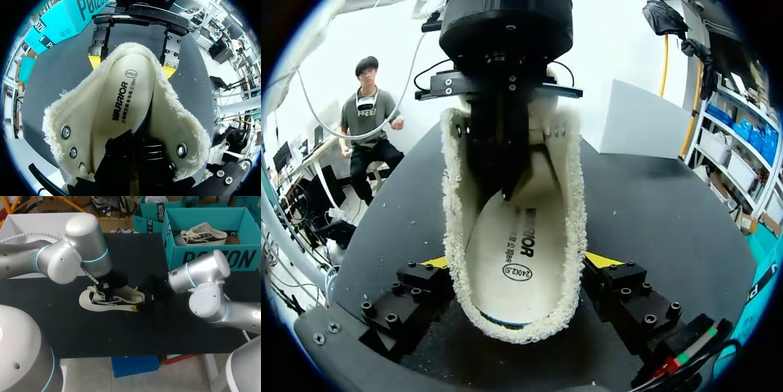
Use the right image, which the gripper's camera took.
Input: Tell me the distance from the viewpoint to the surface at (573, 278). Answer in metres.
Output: 0.073
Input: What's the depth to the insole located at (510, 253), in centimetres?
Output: 10.3
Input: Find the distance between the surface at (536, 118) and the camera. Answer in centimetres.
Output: 14.0
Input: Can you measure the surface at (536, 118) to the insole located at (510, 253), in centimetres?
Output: 11.2
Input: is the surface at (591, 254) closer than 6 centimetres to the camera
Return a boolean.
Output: false
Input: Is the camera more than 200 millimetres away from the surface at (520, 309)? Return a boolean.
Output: false
